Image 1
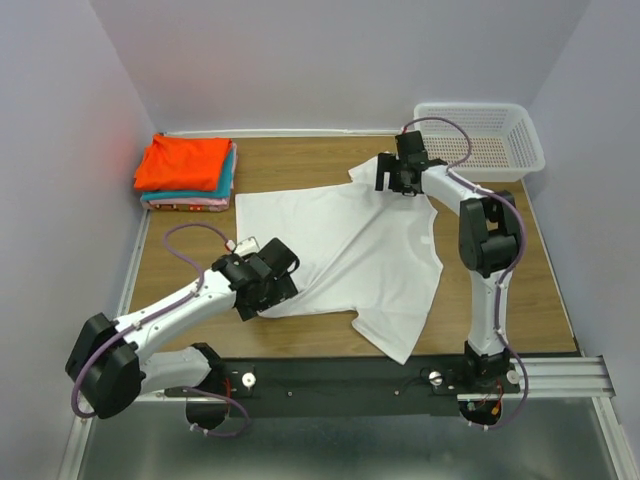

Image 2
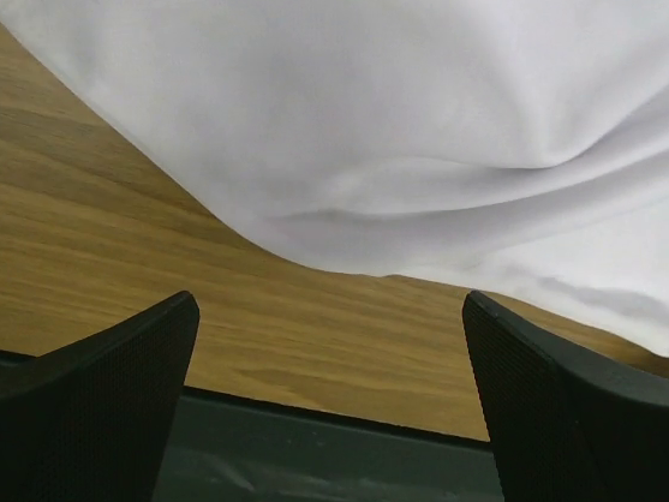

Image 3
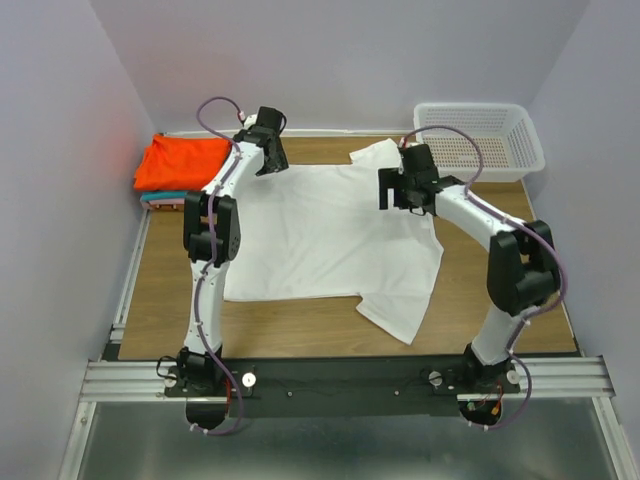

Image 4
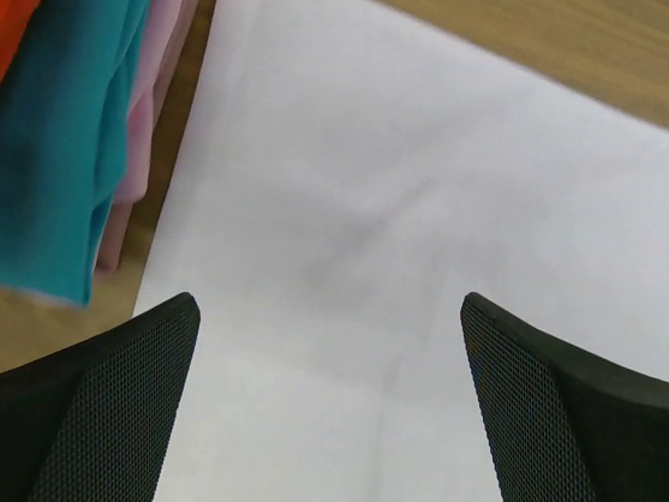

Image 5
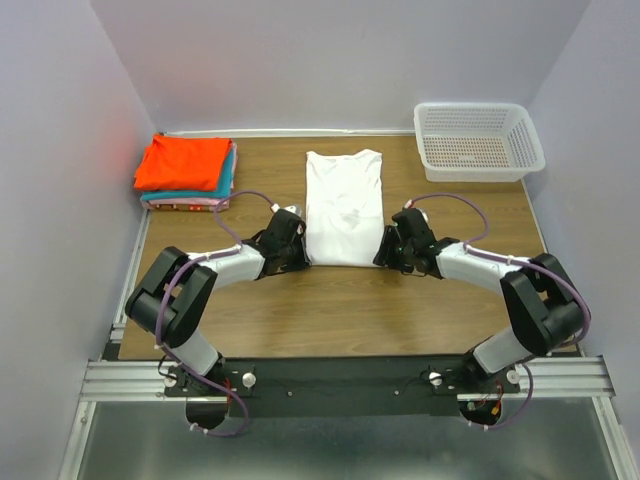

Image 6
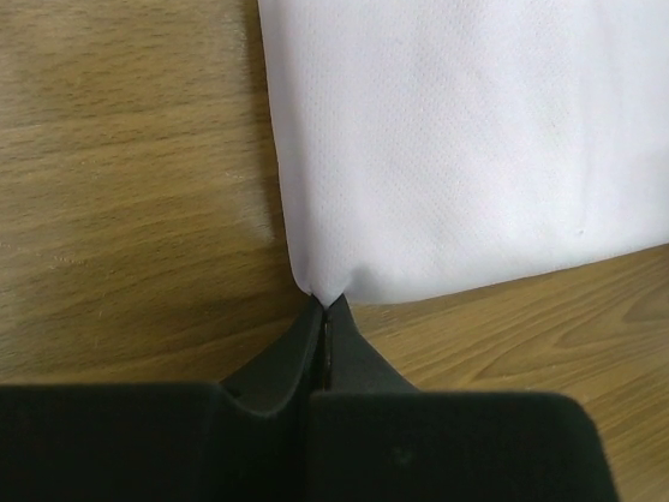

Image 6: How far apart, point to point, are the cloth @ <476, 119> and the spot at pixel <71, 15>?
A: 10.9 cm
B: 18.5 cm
A
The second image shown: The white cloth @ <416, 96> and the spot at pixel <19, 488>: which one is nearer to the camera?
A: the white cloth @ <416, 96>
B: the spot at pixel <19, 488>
B
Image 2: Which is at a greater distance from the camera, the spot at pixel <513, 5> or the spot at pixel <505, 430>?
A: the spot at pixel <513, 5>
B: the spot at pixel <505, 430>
A
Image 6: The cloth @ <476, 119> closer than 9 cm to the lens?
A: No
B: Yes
A
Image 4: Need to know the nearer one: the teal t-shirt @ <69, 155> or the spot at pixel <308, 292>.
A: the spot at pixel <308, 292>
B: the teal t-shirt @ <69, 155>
B
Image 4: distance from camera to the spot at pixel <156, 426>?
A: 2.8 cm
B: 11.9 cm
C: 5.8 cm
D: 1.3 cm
B
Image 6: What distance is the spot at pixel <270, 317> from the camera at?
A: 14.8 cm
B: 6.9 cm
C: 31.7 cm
A
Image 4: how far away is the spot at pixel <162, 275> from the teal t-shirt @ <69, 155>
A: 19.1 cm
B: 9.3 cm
B
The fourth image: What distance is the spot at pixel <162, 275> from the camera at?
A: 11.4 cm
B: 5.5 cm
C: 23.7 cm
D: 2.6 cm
C
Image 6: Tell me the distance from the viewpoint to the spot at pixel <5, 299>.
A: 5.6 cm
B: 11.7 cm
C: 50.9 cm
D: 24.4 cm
B
